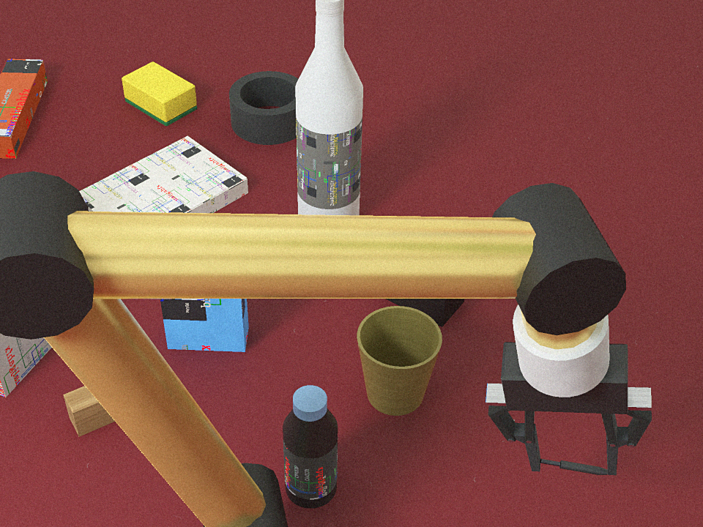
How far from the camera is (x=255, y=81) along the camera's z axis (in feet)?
4.637

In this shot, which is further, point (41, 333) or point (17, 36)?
point (17, 36)

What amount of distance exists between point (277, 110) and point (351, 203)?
20.2cm

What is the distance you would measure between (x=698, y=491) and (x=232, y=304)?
49.5 cm

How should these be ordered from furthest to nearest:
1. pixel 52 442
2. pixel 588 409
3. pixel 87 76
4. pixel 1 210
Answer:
pixel 87 76 → pixel 52 442 → pixel 588 409 → pixel 1 210

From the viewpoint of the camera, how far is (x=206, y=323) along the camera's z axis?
1.084 metres

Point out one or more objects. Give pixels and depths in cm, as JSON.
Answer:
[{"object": "book", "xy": [169, 183], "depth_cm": 128.1}, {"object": "plug", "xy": [576, 467], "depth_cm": 90.7}]

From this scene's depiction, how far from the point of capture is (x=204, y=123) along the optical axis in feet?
4.640

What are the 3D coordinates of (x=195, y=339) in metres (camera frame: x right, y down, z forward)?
(-0.167, 0.082, 1.102)

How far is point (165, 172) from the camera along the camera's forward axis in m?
1.296

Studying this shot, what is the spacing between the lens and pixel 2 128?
1.335 meters

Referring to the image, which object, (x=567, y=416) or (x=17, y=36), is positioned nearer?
(x=567, y=416)

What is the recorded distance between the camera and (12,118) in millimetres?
1351

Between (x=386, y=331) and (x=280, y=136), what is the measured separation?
0.419 m

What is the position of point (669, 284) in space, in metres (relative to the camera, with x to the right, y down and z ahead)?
(0.371, 0.024, 1.202)

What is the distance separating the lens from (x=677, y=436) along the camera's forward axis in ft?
3.419

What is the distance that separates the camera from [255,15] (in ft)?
5.337

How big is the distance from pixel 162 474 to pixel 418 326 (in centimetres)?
37.1
